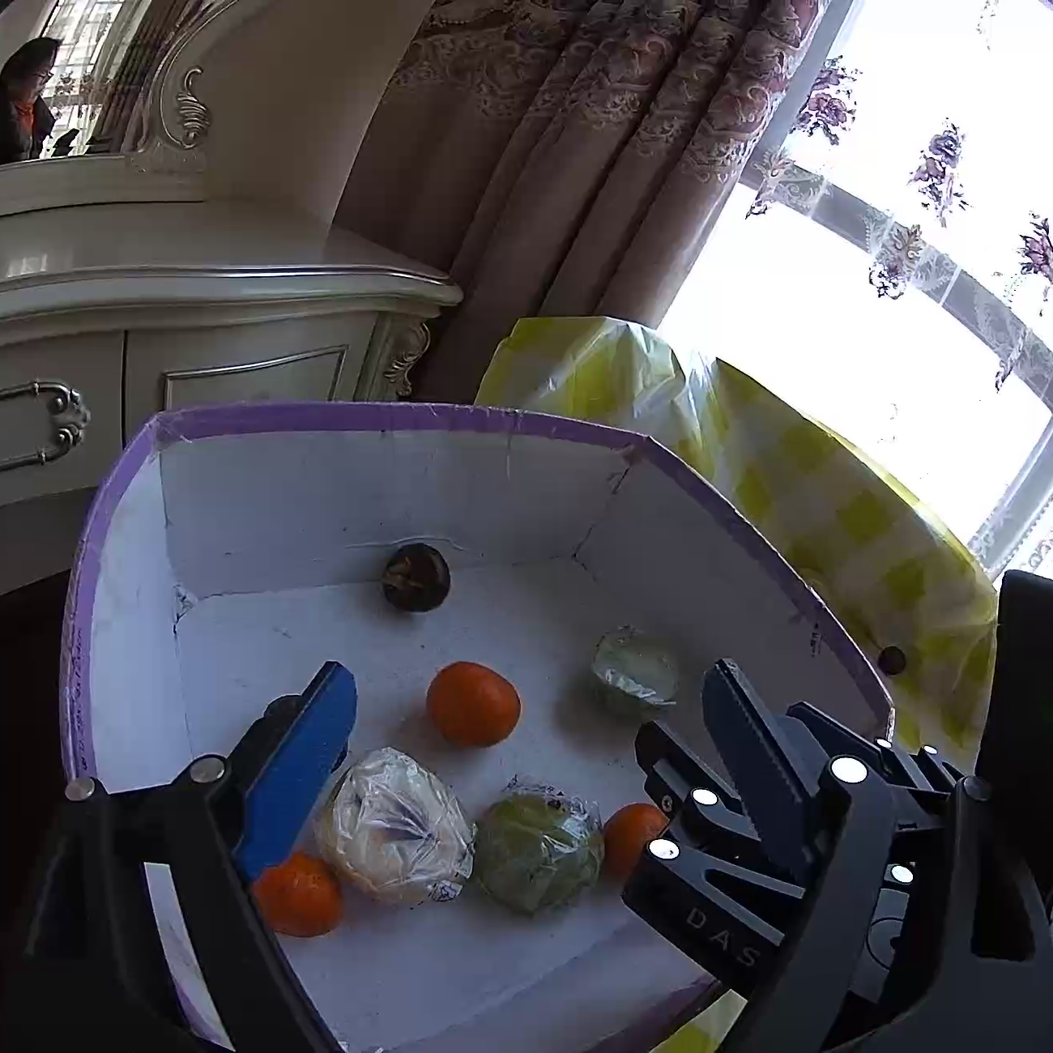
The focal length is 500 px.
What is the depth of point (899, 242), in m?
0.444
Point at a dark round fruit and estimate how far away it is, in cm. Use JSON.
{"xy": [416, 575], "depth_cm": 28.4}
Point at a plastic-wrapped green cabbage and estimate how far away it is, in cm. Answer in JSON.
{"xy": [538, 850], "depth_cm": 17.9}
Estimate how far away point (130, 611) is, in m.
0.134
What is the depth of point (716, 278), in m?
0.596
